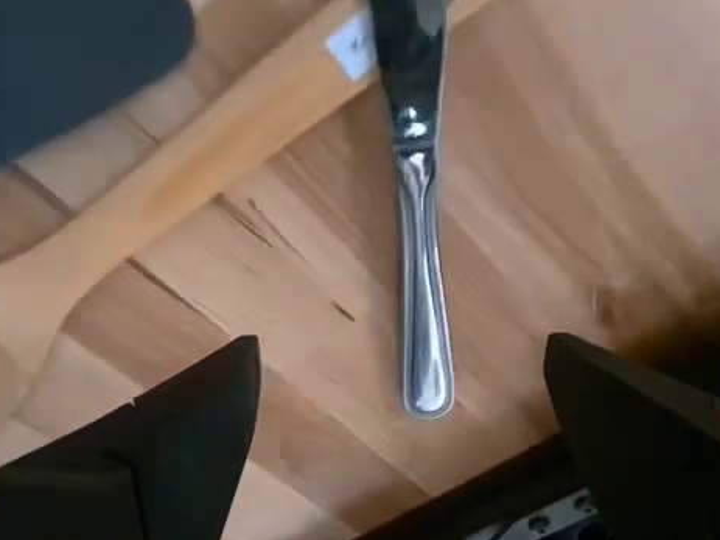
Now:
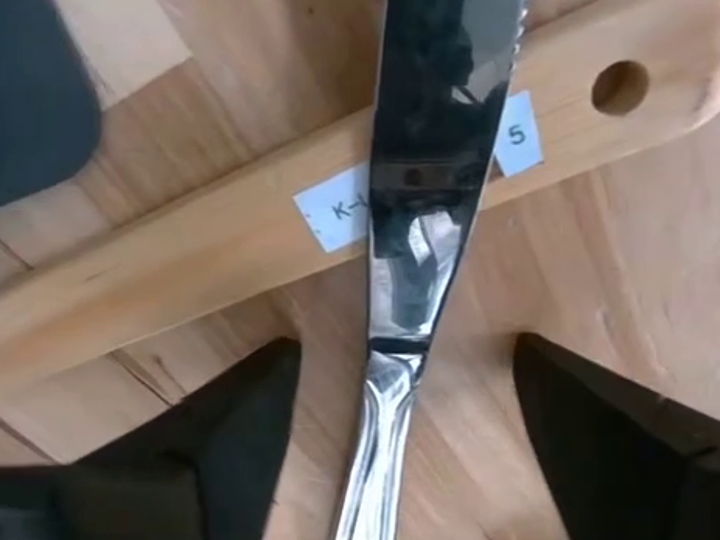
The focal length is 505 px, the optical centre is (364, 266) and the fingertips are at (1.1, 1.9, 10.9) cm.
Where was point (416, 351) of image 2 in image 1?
[427, 149]
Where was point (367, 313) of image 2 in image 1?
[389, 132]
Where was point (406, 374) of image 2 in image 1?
[424, 167]
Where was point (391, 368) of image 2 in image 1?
[413, 167]
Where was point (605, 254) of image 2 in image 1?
[553, 55]
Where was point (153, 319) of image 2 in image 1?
[244, 159]
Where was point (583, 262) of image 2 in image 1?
[538, 64]
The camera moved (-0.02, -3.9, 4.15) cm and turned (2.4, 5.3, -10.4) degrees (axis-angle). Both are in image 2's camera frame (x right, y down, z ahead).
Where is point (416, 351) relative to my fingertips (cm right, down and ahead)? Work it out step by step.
In image 1: (427, 149)
Lens distortion: small
Corrected for the turn = (427, 149) rotated by (-2.4, -5.3, 10.4) degrees = (398, 181)
Parallax in y = 181 - 351 = -170 px
Pixels from centre = 181 - 266 = -85 px
Depth = (focal length * move down - pixels from centre * move ahead) / parallax = (505 * (-3.9) - (-85) * 4.15) / (-170) = (-1969.5 - (-352.75)) / (-170) = -1616.75 / (-170) = 9.5 cm
Right of the camera = (x - centre x) * depth / focal length = (416 - 364) * 9.5 / 505 = 1.0 cm
Down from the camera = (y - centre y) * depth / focal length = (351 - 266) * 9.5 / 505 = 1.6 cm
Offset = (right, down, depth) - fingertips = (1.0, 1.6, 9.5) - (1.1, 1.9, 10.9) = (-0.1, -0.3, -1.4) cm
If I closed now, would that point be between the fingertips? yes
